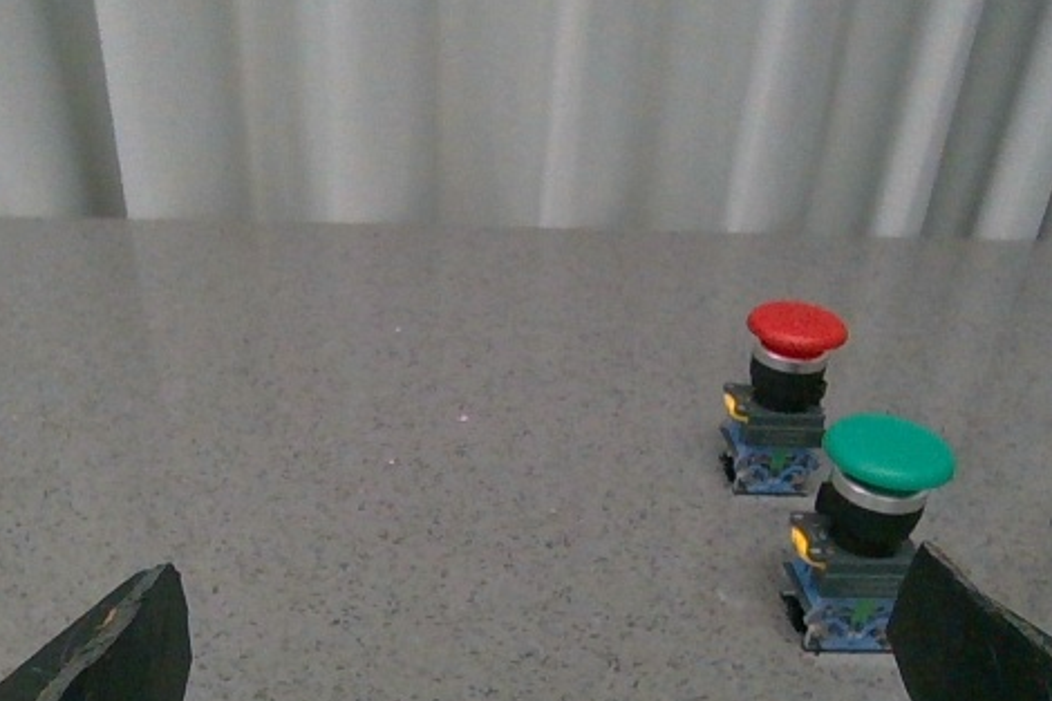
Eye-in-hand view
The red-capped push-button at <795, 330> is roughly 0.04 m across.
